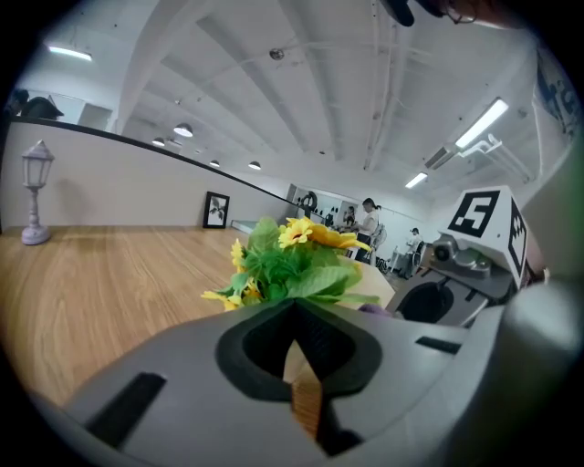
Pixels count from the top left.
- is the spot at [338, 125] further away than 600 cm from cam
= No
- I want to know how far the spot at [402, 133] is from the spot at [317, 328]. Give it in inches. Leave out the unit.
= 158.9
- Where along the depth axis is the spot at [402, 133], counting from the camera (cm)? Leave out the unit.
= 221.0
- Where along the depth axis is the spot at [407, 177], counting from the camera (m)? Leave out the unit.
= 3.745
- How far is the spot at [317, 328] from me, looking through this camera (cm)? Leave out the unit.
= 7.7
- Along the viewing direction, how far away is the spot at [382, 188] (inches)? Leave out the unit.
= 167.7
